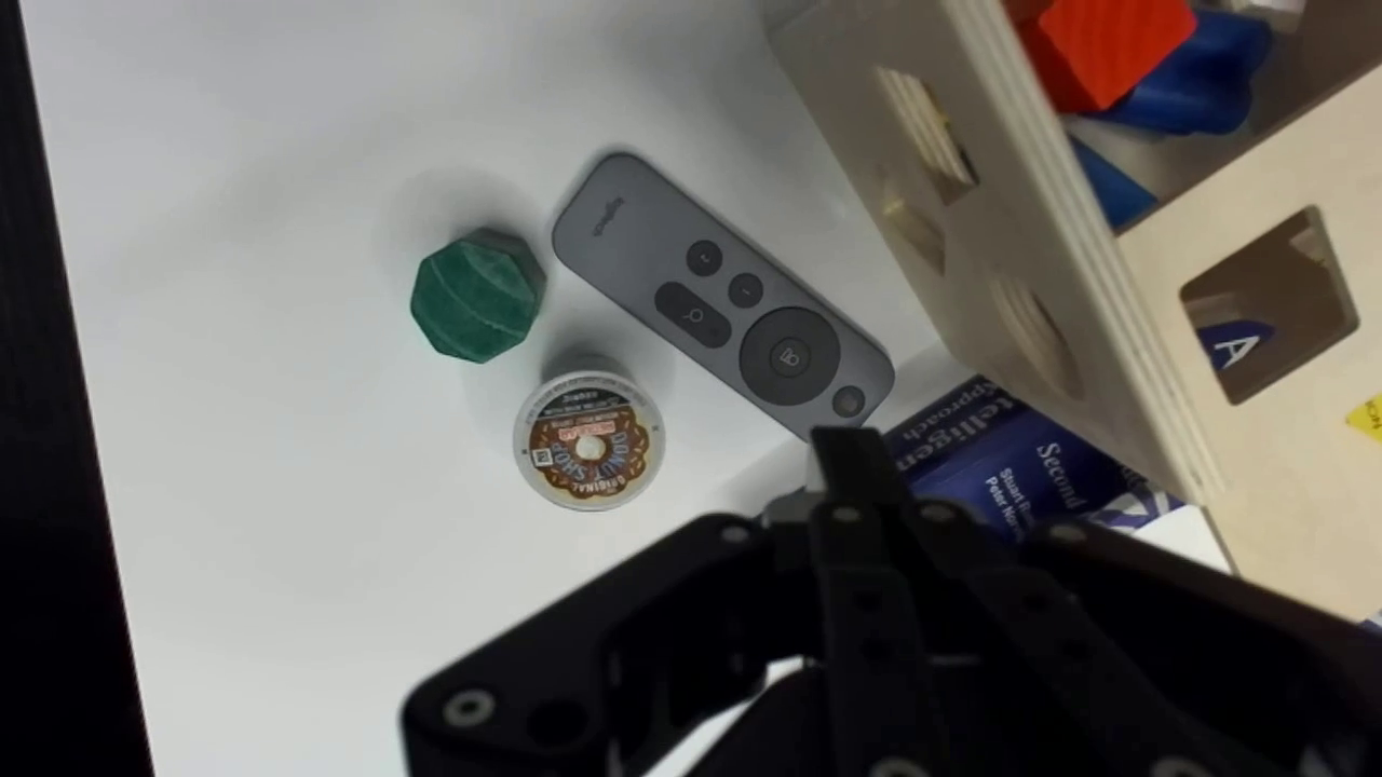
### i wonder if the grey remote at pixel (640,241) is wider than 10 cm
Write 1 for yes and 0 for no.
0

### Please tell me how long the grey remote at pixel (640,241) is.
Approximately 13.9 cm.

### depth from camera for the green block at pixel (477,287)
Approximately 25.2 cm.

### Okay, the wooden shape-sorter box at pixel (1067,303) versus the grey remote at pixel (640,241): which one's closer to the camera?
The wooden shape-sorter box.

